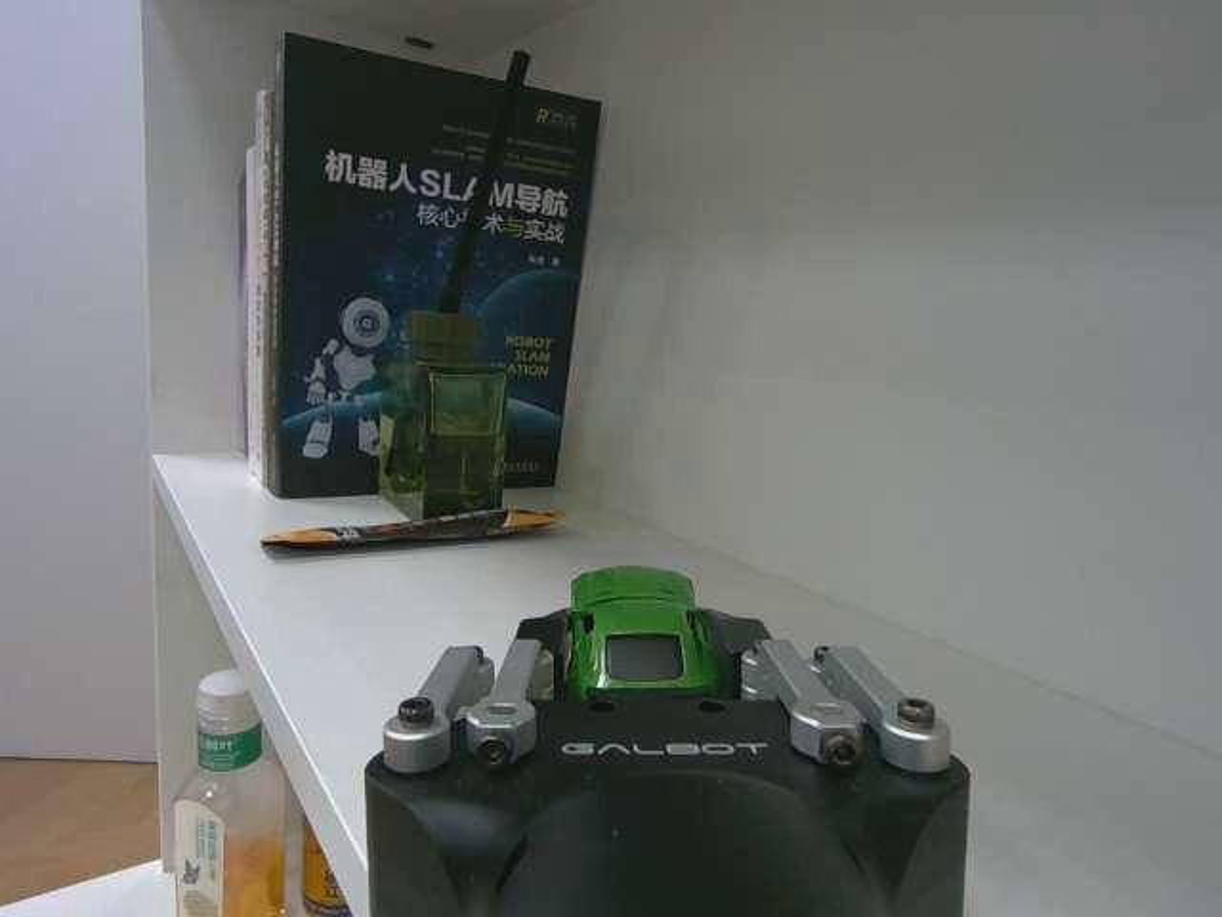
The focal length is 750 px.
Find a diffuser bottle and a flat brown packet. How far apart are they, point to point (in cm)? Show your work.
Diffuser bottle: at (442, 426), depth ≈ 39.7 cm
Flat brown packet: at (411, 530), depth ≈ 37.3 cm
Gap across the image ≈ 5.4 cm
Depth gap = 39.7 − 37.3 = 2.4 cm
Straight-line distance = √(gap across the image² + depth gap²) = √(5.4² + 2.4²) = 5.9 cm
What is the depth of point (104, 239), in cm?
157.0
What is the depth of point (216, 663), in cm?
59.5
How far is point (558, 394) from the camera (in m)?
0.521
